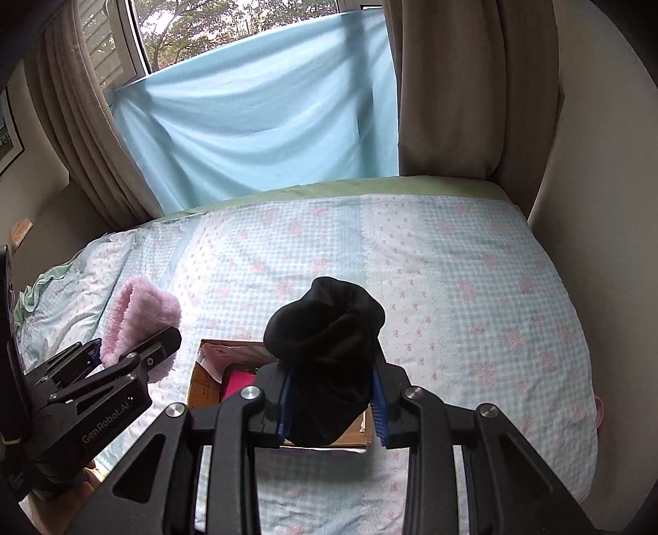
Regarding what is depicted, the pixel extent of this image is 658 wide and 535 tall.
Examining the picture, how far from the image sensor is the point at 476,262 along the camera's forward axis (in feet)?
1.826

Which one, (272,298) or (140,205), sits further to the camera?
(140,205)

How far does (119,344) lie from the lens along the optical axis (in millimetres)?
125

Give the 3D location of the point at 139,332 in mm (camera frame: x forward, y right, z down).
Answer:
(128, -124, 33)

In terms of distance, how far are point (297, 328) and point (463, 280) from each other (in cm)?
54.5

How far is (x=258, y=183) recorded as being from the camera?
3.622 ft

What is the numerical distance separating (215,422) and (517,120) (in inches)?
39.13

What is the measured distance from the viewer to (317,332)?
100 millimetres

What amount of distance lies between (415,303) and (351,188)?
0.473 metres

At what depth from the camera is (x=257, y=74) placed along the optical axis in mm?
687

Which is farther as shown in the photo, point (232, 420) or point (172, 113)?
point (172, 113)

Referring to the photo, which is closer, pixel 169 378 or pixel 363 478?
pixel 363 478

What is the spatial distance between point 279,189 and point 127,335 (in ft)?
2.769

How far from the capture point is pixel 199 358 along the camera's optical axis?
0.423m

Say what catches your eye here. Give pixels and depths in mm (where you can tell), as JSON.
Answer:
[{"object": "window", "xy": [230, 24]}, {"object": "pale blue sheet", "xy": [263, 123], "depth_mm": 861}]

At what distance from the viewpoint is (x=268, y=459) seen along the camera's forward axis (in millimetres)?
377

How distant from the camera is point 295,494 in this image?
12.99 inches

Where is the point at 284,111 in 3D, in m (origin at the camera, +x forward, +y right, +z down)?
(0.824, -0.180, -0.672)
